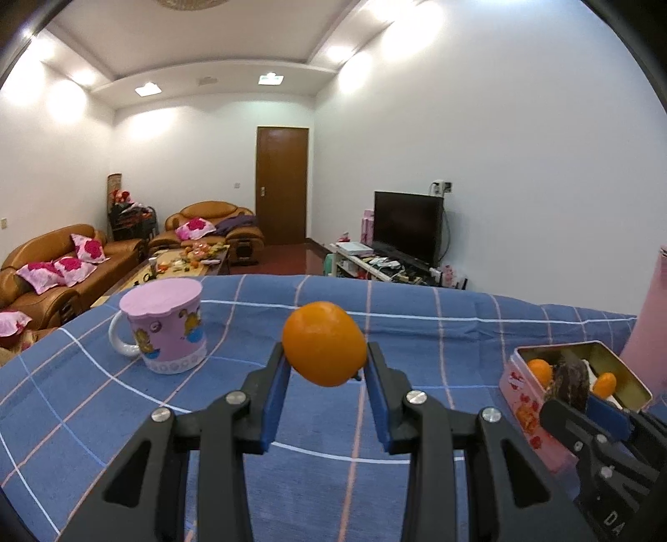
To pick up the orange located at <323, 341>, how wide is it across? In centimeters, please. 3.8
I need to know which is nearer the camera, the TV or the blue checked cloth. blue checked cloth
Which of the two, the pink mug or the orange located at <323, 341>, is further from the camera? pink mug
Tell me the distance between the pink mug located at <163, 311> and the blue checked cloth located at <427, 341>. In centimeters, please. 28.3
